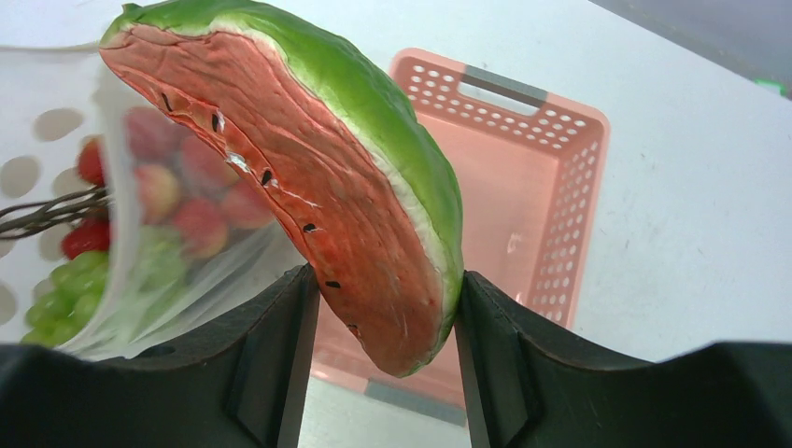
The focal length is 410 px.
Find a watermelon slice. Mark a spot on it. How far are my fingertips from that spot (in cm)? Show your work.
Where the fingertips would meet: at (384, 273), depth ≈ 14.9 cm
Watermelon slice: at (257, 78), depth ≈ 9.8 cm
Ahead = object depth − fingertip depth = 9.8 − 14.9 = -5.1 cm
Right of the fingertips ≈ -3.0 cm
Down from the fingertips ≈ -5.3 cm
Total distance = √(ahead² + right² + down²) = √((-5.1)² + (-3.0)² + (-5.3)²) = 7.9 cm
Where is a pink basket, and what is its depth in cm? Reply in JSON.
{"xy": [526, 159], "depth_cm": 44.5}
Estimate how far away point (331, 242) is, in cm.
11.5
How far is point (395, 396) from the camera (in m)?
0.30
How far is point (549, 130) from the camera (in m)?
0.41
